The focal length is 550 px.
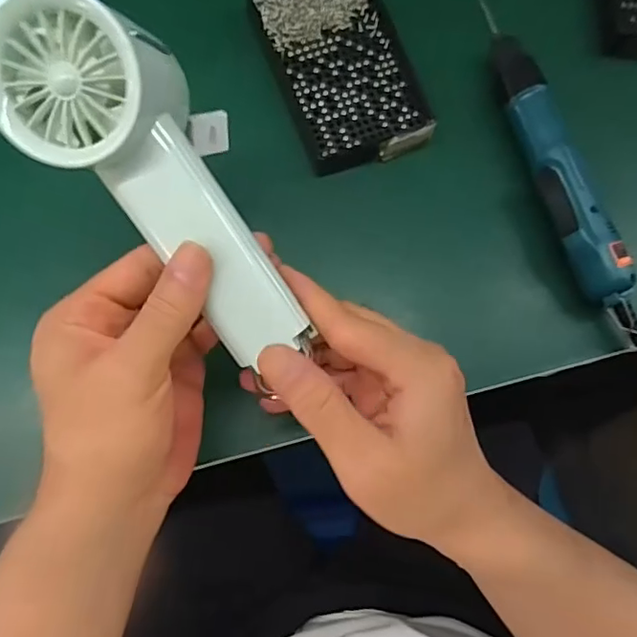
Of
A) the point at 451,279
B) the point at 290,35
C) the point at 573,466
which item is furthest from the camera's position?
the point at 573,466

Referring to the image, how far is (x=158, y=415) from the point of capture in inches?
9.16

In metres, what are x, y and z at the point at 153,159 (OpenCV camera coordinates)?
(-0.069, -0.066, 0.241)

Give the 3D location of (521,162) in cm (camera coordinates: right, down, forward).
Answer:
(14.5, -11.0, 39.1)

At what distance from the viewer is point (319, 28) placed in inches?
15.93

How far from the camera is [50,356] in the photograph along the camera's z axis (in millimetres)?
238

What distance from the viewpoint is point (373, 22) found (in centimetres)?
40.8

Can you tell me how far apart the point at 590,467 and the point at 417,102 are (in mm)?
716

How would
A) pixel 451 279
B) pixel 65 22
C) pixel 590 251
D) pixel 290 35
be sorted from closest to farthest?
1. pixel 65 22
2. pixel 590 251
3. pixel 290 35
4. pixel 451 279

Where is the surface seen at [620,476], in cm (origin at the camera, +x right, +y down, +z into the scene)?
(45.7, 24.0, 79.4)

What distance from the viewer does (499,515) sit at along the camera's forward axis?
0.859ft

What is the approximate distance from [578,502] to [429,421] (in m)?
0.815

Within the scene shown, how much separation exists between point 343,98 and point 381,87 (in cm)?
2.9

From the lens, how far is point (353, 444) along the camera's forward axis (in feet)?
0.736

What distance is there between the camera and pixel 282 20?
1.316 feet

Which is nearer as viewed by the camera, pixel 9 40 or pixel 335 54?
pixel 9 40

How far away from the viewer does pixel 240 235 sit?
9.93 inches

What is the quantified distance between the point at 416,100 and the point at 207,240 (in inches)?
8.85

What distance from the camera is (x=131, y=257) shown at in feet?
0.872

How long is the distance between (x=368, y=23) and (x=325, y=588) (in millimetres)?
460

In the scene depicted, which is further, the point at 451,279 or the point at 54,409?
the point at 451,279

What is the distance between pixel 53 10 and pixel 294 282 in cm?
14.2

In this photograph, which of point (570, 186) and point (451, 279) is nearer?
point (570, 186)
